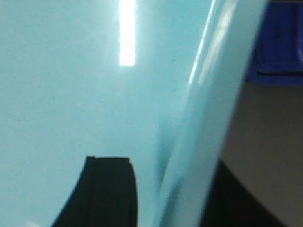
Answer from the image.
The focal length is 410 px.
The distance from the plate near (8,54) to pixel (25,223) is 8 cm.
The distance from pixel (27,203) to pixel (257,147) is 90 cm.
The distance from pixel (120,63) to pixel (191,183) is 10 cm.
